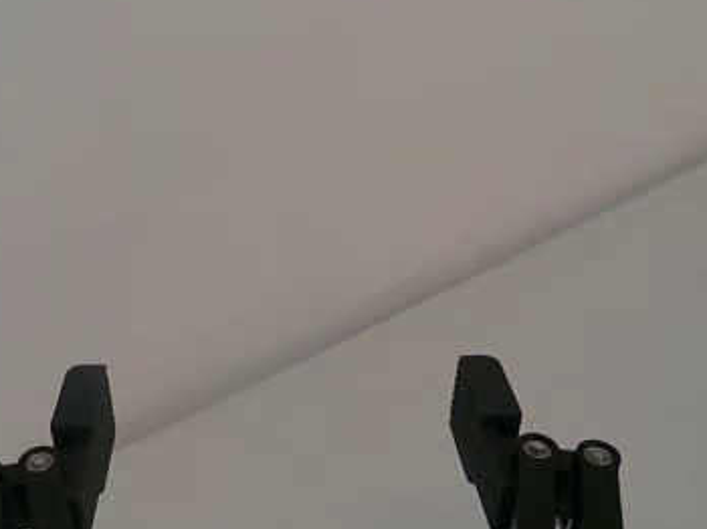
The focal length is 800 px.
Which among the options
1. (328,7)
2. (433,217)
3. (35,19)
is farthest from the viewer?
(433,217)

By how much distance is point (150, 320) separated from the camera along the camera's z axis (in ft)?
1.410

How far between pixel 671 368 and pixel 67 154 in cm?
30.2

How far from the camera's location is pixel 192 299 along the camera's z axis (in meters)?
0.442

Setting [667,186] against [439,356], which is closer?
[439,356]

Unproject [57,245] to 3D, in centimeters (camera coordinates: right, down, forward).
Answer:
(-14.8, -1.0, 38.5)

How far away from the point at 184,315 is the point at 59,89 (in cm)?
14.3

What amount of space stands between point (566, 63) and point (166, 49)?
0.963 feet

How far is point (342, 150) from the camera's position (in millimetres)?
473

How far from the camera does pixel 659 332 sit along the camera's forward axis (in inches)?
16.24

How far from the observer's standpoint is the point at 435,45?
49.0 centimetres

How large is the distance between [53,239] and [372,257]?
206 millimetres

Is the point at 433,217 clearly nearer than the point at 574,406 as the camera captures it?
No

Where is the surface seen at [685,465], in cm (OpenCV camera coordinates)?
(13.1, 8.0, 32.8)

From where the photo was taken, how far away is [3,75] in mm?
346

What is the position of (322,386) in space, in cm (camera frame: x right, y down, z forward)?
(-1.6, 6.1, 39.8)

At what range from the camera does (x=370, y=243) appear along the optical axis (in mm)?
507

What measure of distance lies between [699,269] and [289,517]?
0.275 metres

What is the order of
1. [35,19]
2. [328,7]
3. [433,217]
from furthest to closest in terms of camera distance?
1. [433,217]
2. [328,7]
3. [35,19]

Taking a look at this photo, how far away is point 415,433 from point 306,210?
164 mm

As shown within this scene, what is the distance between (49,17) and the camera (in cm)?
34.9

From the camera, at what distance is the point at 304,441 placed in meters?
0.362

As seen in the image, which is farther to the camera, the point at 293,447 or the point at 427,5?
the point at 427,5
